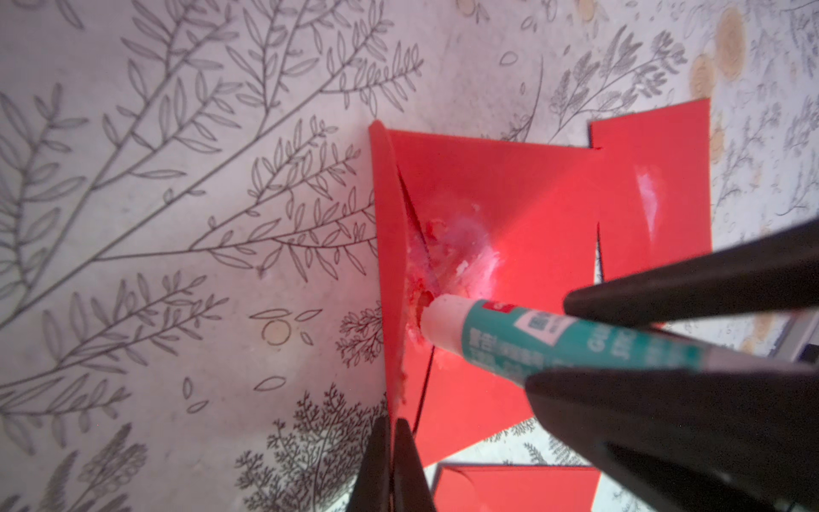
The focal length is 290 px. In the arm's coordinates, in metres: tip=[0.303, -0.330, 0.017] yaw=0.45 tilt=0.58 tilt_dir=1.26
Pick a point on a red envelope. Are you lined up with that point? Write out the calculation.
Red envelope: at (509, 199)
Spot straight below the gripper: (399, 427)
Gap right in the picture ~ 0.043 m
Gap up in the picture ~ 0.073 m
Picture right, in the arm's axes = (cos(yaw), sin(yaw)) = (cos(0.45), sin(0.45)) = (0.900, 0.435)
Picture up, in the arm's axes = (-sin(yaw), cos(yaw)) = (-0.435, 0.900)
Move = gap right * picture right + gap up * picture up = 0.043 * (0.900, 0.435) + 0.073 * (-0.435, 0.900) = (0.007, 0.084) m
Target = tip + move = (0.303, -0.330) + (0.007, 0.084) = (0.310, -0.246) m
Distance to move = sqrt(0.007**2 + 0.084**2) = 0.084 m
Lined up (within 0.02 m)? 0.084 >= 0.02, so no
